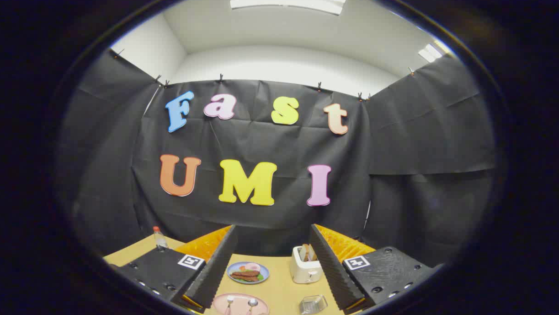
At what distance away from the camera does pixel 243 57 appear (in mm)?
1095

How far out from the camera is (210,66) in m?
1.040

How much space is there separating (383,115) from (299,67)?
88.1cm

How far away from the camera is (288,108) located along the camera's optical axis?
98.2 cm

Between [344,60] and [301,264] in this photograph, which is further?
[344,60]

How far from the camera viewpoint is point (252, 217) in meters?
0.813

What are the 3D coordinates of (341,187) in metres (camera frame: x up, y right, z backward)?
(-0.237, 0.427, -0.929)

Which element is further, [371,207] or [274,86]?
[274,86]

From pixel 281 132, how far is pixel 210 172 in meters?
0.528

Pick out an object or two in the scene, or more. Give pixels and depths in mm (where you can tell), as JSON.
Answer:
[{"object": "pink plate", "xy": [240, 306]}, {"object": "wire cutlery holder", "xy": [313, 305]}, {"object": "blue plate", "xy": [247, 272]}, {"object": "small bottle", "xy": [159, 237]}, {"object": "cream toaster", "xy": [306, 265], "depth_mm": 427}]

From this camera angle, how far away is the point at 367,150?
958 mm

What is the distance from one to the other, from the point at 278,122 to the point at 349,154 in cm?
55.9

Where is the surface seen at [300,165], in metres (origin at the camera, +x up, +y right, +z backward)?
(-0.061, 0.129, -0.918)

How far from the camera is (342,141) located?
98.2 cm

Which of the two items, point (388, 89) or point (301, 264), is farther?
point (388, 89)

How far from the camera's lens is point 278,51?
3.790 ft

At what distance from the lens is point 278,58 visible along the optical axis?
1132 millimetres

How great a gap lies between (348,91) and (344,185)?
966 mm
